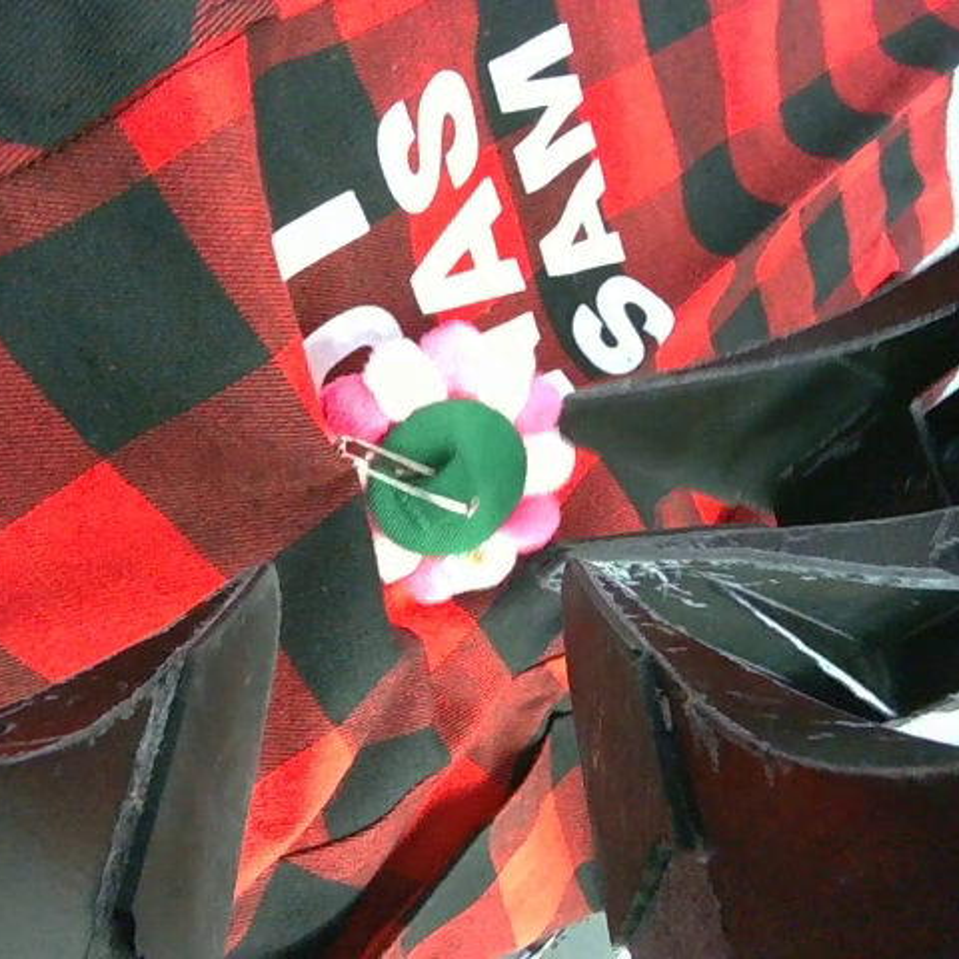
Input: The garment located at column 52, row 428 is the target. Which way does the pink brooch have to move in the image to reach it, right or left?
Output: left
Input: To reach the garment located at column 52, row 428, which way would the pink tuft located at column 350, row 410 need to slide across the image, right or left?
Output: left
